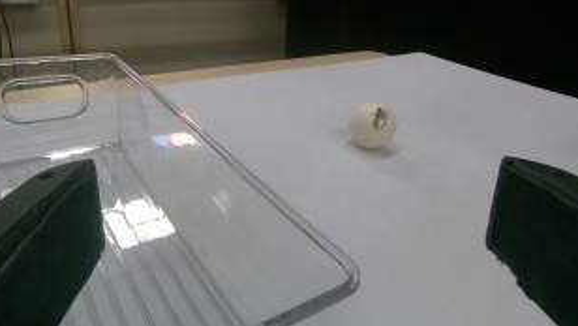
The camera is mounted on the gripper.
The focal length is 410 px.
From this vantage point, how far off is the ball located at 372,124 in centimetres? 33.9 centimetres
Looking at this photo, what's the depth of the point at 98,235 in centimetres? 8.1 centimetres
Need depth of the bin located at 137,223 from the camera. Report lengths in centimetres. 23.9 centimetres
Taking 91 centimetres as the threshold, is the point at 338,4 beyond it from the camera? yes
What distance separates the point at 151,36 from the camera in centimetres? 153.4 centimetres
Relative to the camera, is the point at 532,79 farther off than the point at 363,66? yes
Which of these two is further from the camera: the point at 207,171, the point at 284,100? the point at 284,100
